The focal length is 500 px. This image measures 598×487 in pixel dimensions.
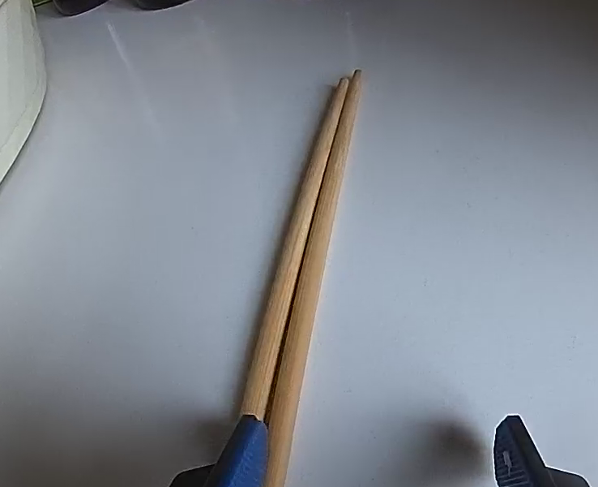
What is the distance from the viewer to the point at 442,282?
0.148 metres

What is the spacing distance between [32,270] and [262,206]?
99 mm

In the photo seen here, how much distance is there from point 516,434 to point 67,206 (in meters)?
0.192

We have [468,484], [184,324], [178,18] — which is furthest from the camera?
[178,18]

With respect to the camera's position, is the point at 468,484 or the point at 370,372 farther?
the point at 370,372

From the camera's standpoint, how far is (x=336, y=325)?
0.146 m

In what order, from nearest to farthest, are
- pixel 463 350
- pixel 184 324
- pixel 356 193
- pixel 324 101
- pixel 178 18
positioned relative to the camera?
pixel 463 350 < pixel 184 324 < pixel 356 193 < pixel 324 101 < pixel 178 18

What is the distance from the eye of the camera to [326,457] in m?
0.123

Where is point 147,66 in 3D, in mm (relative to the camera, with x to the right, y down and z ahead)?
(-87, -101, 261)

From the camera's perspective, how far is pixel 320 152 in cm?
18.5

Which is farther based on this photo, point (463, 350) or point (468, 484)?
point (463, 350)

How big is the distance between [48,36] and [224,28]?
175 millimetres

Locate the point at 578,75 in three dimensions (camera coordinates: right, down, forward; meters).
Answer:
(0.130, -0.087, 0.204)

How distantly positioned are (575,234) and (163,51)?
236 millimetres

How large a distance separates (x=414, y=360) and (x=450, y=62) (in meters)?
0.150

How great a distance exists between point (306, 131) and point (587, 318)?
12.8 cm

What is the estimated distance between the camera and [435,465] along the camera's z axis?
0.116m

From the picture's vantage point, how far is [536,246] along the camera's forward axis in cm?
15.1

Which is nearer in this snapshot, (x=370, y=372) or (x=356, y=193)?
(x=370, y=372)

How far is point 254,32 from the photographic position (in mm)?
262

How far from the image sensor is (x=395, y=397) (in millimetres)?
130

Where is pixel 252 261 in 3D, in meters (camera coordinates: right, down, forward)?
(-0.016, 0.006, 0.165)

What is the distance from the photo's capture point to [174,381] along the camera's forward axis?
144 millimetres
